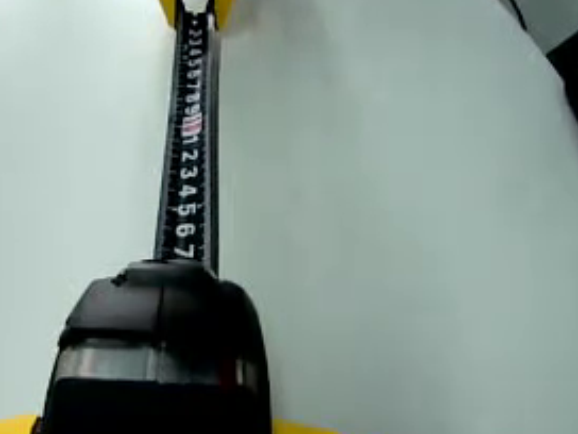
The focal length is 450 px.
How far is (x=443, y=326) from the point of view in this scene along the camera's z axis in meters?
0.183

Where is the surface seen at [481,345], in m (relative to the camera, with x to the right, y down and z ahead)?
(0.088, 0.055, 0.181)

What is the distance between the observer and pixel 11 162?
189mm

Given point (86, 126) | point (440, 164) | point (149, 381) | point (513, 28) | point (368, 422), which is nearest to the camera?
point (149, 381)

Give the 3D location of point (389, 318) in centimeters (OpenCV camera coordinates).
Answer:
(4.3, 4.1, 18.0)

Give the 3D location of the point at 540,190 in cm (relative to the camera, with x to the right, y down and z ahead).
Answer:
(16.0, -1.5, 24.8)

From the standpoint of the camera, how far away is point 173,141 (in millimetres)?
203

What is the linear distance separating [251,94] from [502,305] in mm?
172

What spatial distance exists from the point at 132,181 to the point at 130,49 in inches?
4.34

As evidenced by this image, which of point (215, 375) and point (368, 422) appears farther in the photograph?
point (368, 422)

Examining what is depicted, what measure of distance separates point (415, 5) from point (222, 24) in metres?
0.197

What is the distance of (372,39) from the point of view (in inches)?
12.04

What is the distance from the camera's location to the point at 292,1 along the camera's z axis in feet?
1.058

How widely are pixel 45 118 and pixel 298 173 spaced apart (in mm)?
137

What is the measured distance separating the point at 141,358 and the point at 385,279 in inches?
5.39

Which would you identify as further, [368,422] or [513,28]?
[513,28]

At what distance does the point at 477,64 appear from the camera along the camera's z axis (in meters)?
0.318

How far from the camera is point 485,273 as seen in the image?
0.668 ft

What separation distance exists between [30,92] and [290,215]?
0.165m

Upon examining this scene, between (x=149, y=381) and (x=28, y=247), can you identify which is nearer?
(x=149, y=381)

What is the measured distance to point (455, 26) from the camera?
35.1 centimetres

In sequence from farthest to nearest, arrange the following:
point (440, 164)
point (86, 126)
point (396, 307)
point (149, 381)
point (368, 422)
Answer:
point (440, 164)
point (86, 126)
point (396, 307)
point (368, 422)
point (149, 381)

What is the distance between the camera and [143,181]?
0.196m
